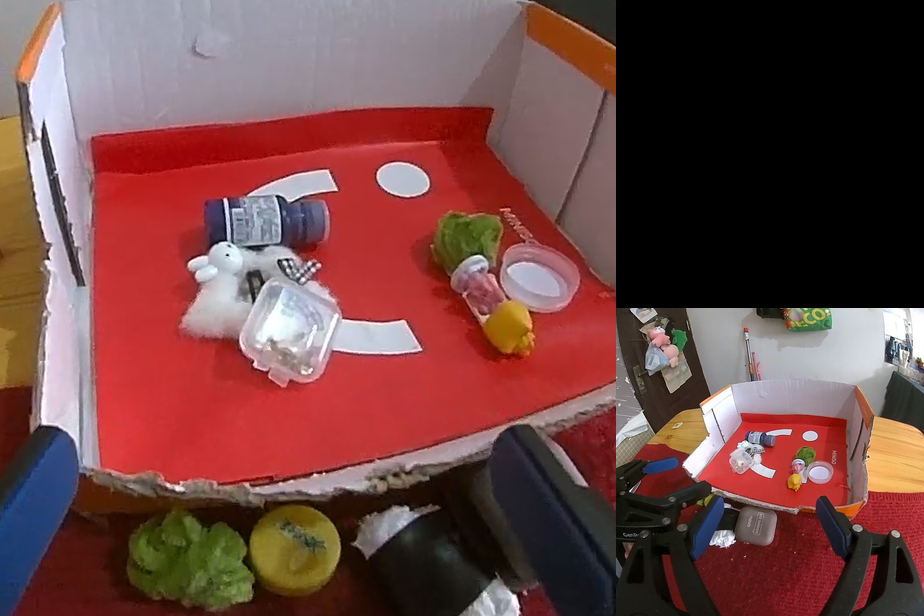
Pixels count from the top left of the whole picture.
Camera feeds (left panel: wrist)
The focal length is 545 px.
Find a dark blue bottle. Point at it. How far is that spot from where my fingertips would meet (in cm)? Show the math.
Where the fingertips would meet: pixel (282, 421), depth ≈ 13.1 cm
Dark blue bottle: pixel (263, 220), depth ≈ 24.6 cm
Ahead = object depth - fingertip depth = 24.6 - 13.1 = 11.5 cm
Right of the fingertips ≈ -0.9 cm
Down from the fingertips ≈ -6.2 cm
Total distance = √(ahead² + right² + down²) = √(11.5² + (-0.9)² + (-6.2)²) = 13.1 cm
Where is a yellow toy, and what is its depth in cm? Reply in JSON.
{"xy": [510, 327], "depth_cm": 21.5}
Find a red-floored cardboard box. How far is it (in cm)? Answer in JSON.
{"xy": [611, 81], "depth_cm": 23.2}
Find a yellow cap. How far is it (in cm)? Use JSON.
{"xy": [293, 548], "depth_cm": 15.5}
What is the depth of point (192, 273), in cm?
25.1
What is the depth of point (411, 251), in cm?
27.1
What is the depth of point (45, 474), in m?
0.091
